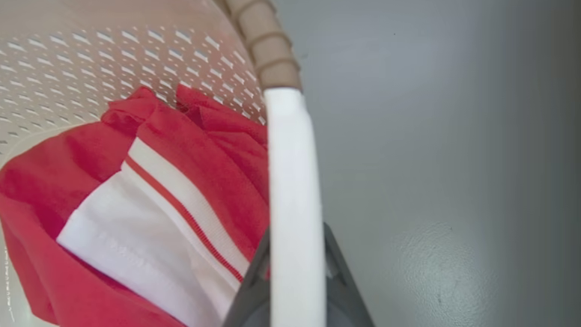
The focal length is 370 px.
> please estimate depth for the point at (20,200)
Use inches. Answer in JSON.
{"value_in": 6.9}
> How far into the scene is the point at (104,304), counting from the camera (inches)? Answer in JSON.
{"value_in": 5.7}
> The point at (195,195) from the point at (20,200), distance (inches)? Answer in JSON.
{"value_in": 3.5}
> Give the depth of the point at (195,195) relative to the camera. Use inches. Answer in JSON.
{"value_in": 6.6}
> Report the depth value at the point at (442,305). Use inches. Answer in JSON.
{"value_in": 11.9}
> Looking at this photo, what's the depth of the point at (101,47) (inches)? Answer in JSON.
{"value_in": 7.3}
